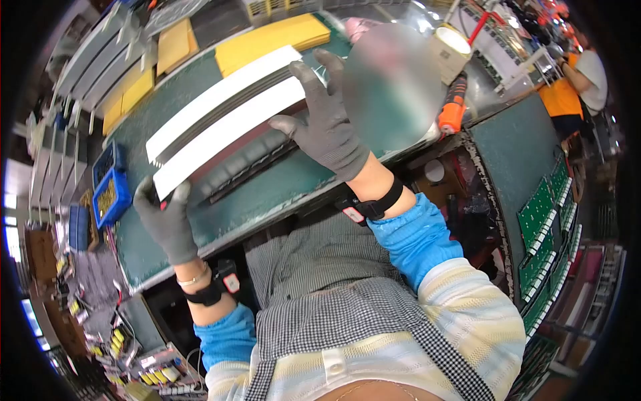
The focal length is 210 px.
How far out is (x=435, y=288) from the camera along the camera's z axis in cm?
21.1

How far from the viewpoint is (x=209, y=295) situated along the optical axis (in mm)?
267

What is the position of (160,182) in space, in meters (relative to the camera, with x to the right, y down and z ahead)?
(-0.239, -0.023, 0.242)

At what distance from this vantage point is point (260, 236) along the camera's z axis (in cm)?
48.4

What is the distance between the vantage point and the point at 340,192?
37.6 cm

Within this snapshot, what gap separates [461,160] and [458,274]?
2.036ft

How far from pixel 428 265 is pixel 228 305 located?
32.9cm

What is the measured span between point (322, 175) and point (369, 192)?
0.102 metres

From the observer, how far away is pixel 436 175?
76.3 cm

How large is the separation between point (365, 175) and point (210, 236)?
29.5 centimetres

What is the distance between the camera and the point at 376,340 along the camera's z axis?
0.179 meters

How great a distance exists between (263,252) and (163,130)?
0.344 meters

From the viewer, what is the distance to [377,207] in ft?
0.963

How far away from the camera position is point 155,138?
255 millimetres

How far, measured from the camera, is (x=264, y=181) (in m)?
0.361

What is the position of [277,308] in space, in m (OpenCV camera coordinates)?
(-0.061, 0.162, 0.265)

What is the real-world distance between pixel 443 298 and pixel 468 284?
0.035 meters

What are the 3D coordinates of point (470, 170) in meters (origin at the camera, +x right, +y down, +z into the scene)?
(0.598, -0.106, 0.640)
